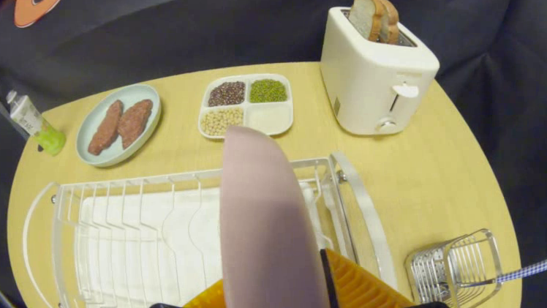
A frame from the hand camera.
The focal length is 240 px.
* **the spot at column 190, row 64 depth value:** 21.7 inches
* **distance from camera to the spot at column 125, row 195:** 12.2 inches
* **further back: the spot at column 453, row 116 or the spot at column 249, row 46:** the spot at column 249, row 46
* **true distance the spot at column 249, row 46 to the spot at column 483, row 252:** 27.9 inches
* **sensor-to-spot at column 483, row 252 distance:** 9.2 inches
* **closer one (the spot at column 492, row 83, the spot at column 313, row 148):** the spot at column 313, row 148
